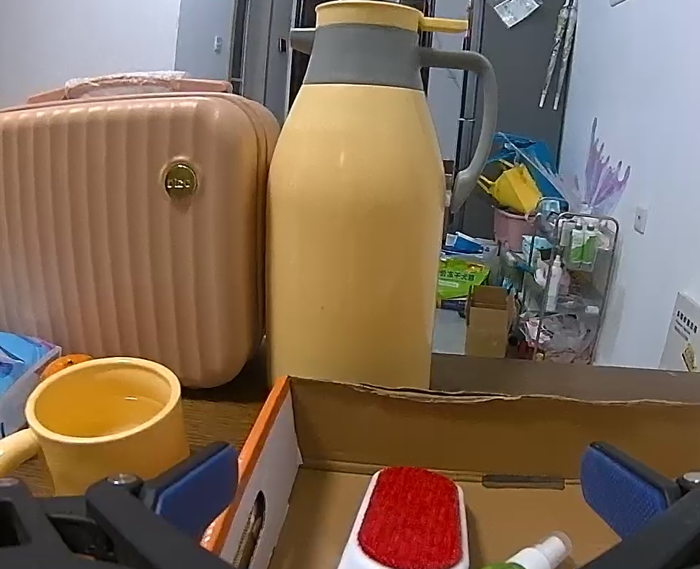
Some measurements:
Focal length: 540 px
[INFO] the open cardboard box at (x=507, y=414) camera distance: 0.321 meters.
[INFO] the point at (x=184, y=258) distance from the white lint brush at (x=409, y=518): 0.247 meters.
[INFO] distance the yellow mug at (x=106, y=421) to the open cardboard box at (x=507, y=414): 0.260 meters.
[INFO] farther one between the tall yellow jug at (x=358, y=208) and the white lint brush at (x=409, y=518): The tall yellow jug.
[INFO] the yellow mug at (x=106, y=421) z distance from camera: 0.320 meters.
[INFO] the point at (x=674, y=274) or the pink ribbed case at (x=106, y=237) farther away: The point at (x=674, y=274).
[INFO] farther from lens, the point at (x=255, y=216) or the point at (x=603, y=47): The point at (x=603, y=47).
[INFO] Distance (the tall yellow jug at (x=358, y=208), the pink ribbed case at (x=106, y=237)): 0.195 meters.
